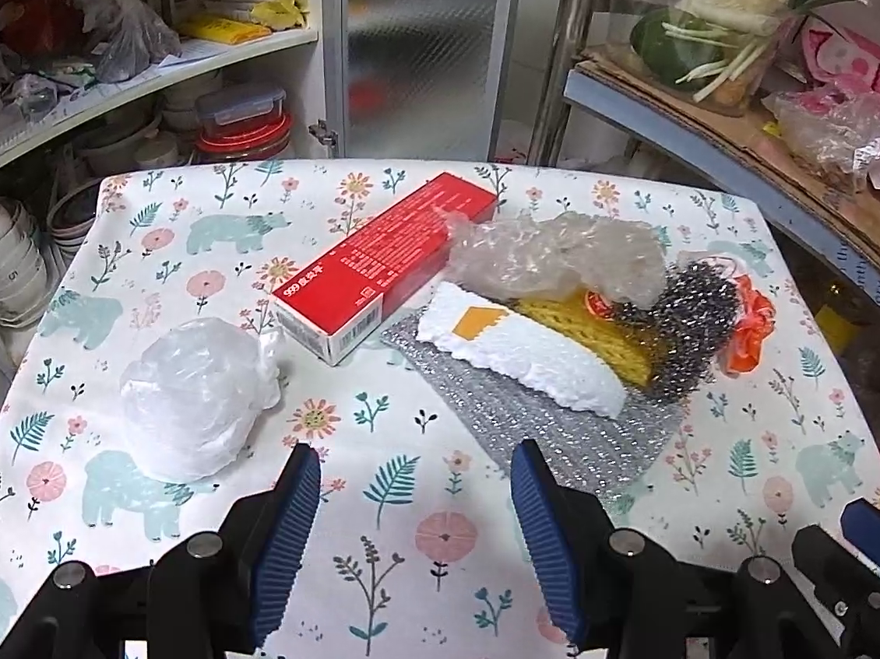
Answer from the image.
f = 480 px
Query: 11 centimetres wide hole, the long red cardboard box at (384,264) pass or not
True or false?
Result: True
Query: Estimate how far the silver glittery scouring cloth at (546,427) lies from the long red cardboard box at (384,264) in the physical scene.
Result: 10.5 centimetres
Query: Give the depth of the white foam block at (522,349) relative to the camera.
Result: 19.8 centimetres
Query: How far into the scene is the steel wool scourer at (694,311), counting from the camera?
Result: 18.7 centimetres
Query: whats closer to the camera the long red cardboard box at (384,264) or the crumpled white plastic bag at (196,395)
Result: The crumpled white plastic bag
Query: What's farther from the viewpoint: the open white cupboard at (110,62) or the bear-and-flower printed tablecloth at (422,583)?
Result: The open white cupboard
